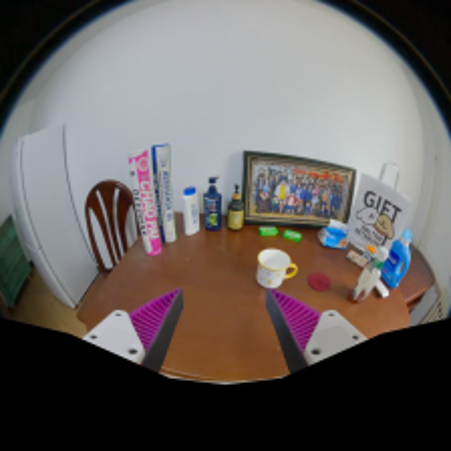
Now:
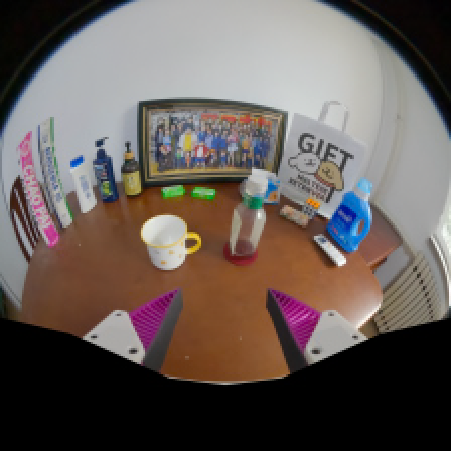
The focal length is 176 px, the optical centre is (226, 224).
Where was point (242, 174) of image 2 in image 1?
[321, 222]
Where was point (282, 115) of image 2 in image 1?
[352, 173]
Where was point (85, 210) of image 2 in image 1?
[189, 232]
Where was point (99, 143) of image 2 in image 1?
[212, 181]
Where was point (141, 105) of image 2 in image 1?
[246, 155]
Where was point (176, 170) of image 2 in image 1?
[270, 213]
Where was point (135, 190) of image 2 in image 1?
[238, 225]
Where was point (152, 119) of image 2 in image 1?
[254, 168]
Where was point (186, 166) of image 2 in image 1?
[278, 211]
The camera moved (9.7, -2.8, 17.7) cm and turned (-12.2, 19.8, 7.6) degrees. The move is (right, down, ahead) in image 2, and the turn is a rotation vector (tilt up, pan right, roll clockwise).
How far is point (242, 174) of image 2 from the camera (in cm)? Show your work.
In image 1: (321, 222)
Lens distortion: too large to triangulate
Depth by eye ≈ 72.3 cm
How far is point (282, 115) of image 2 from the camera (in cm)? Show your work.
In image 1: (352, 173)
Lens distortion: too large to triangulate
Depth by eye ≈ 62.4 cm
